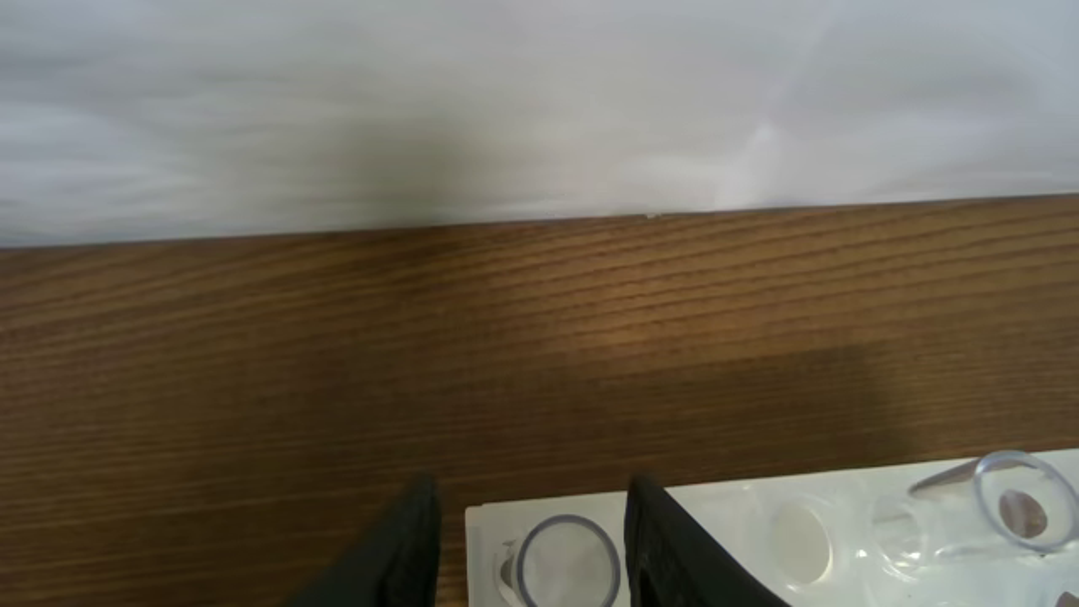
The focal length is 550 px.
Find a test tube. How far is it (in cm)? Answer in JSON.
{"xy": [995, 508], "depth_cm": 13.1}
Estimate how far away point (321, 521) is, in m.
0.209
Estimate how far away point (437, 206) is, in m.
0.263
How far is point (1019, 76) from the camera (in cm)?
22.0
